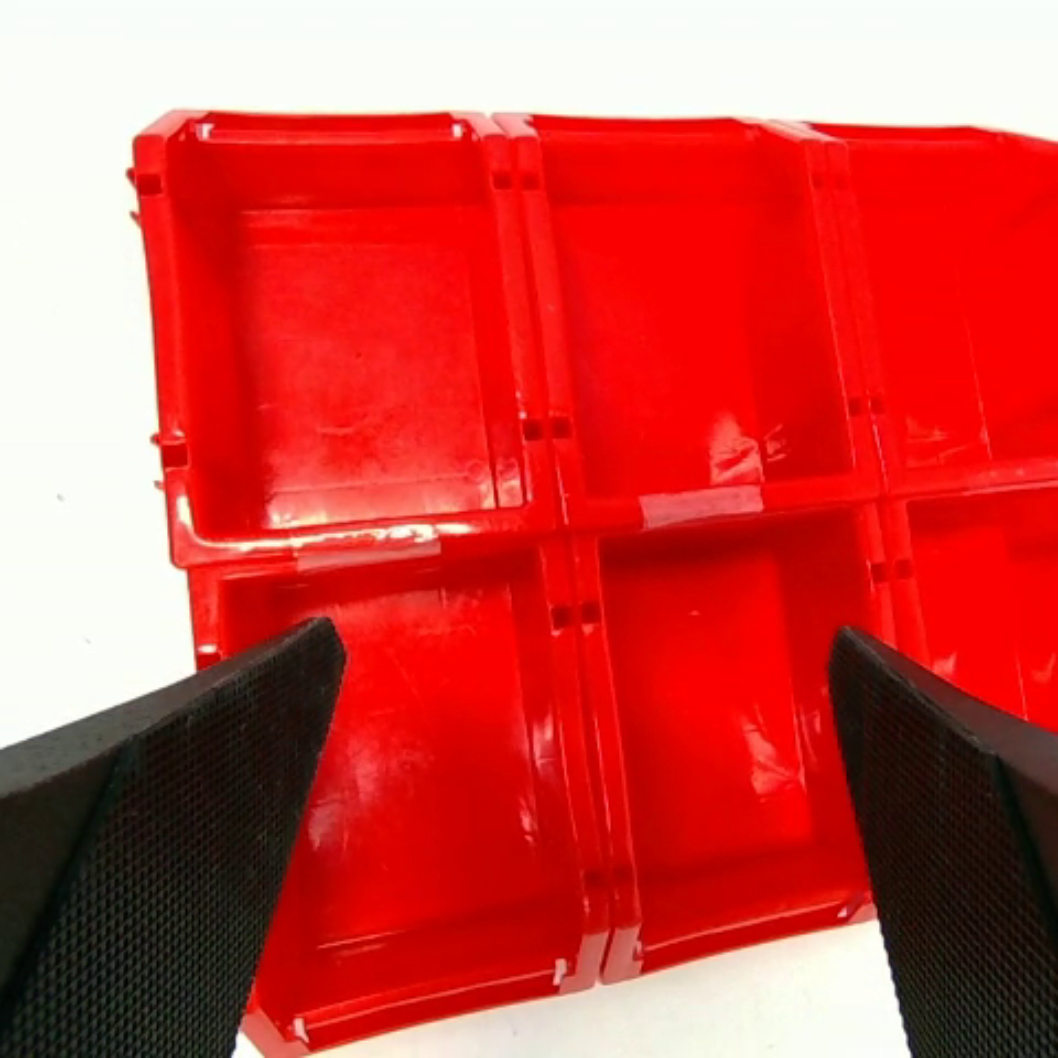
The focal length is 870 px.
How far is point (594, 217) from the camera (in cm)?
38.1
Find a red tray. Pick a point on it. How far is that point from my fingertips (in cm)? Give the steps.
Where the fingertips would meet: at (579, 637), depth ≈ 14.9 cm
Red tray: at (600, 413), depth ≈ 37.4 cm
Forward = object depth − fingertip depth = 37.4 − 14.9 = 22.5 cm
Right of the fingertips ≈ 0.0 cm
Down from the fingertips ≈ -7.0 cm
Total distance = √(forward² + right² + down²) = √(22.5² + 0.0² + (-7.0)²) = 23.6 cm
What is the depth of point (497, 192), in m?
0.30
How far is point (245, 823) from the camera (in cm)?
11.4
